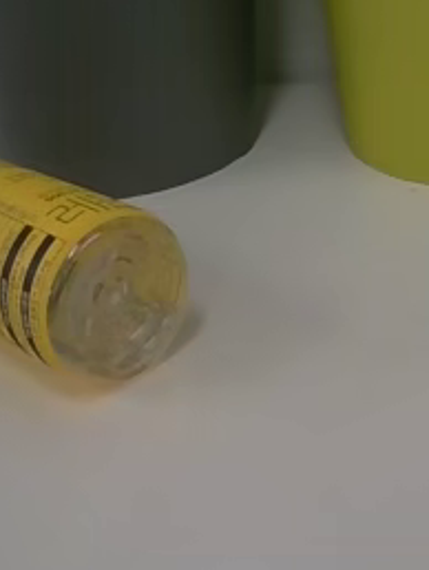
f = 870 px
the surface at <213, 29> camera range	44.3 cm
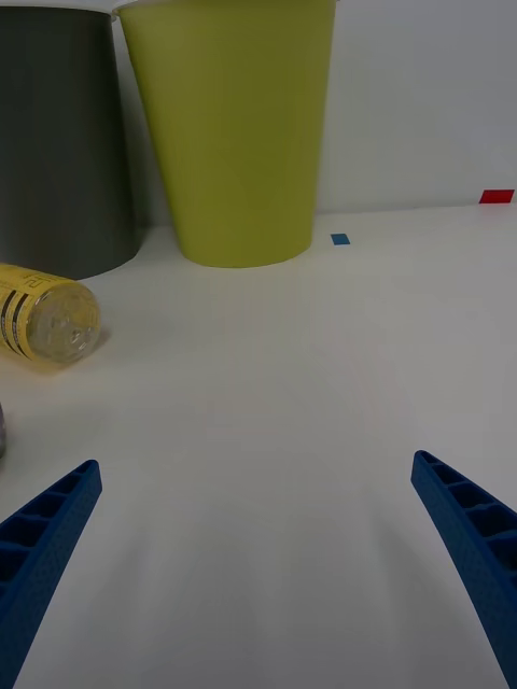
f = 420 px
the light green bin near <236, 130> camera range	36.5 cm
